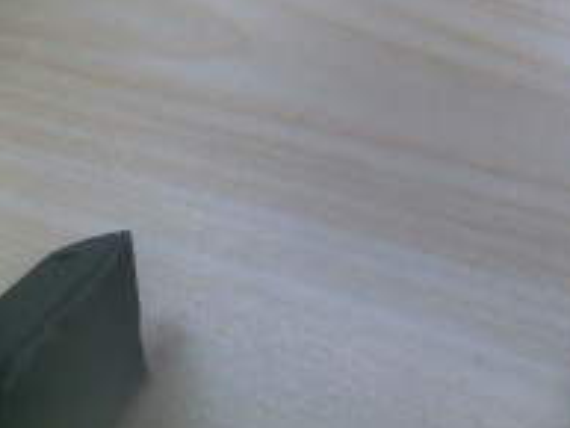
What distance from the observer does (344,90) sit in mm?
129

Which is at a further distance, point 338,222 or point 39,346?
point 338,222

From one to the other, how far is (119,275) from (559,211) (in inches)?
2.99

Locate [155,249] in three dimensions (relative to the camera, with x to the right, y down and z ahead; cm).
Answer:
(-2.2, 0.6, 11.5)

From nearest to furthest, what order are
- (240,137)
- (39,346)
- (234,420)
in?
(39,346) → (234,420) → (240,137)

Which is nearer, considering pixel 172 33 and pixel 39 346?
pixel 39 346

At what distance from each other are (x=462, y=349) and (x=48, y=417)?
62mm

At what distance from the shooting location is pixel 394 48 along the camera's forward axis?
133 millimetres

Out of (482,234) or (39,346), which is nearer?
(39,346)

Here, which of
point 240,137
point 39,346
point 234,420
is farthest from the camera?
point 240,137

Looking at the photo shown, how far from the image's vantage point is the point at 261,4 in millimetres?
142

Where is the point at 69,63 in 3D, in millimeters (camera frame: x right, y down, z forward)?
(-44, -31, 137)

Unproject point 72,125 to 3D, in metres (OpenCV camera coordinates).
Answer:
(-0.041, -0.017, 0.129)

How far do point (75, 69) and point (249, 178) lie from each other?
0.151 feet

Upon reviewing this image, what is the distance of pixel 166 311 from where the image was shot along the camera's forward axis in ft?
0.356

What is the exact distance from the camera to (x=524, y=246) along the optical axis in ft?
0.357

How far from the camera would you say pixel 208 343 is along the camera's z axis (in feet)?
0.345

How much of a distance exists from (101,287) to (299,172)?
0.051 m

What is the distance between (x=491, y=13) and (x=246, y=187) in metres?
0.066

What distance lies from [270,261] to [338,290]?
0.013 meters

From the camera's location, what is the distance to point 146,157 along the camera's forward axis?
4.88 inches

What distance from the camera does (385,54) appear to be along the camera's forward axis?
0.132m

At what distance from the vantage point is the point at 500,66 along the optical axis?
5.07 inches
